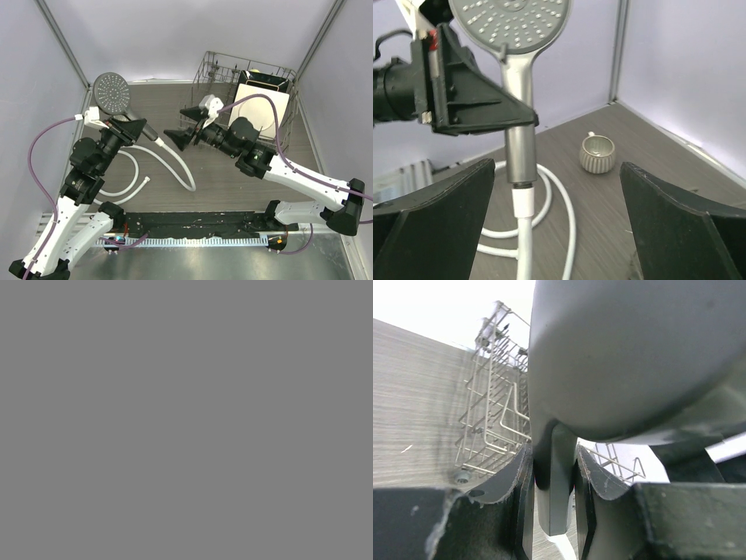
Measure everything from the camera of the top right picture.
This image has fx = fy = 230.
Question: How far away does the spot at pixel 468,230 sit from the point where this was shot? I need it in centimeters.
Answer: 11.1

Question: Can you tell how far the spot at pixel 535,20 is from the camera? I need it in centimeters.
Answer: 22.3

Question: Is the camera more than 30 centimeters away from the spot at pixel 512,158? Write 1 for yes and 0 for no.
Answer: 0

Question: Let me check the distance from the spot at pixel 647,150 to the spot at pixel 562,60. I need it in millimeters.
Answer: 397

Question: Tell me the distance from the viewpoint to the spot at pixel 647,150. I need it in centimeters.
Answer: 68.9

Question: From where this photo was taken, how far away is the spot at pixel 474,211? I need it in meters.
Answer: 0.118

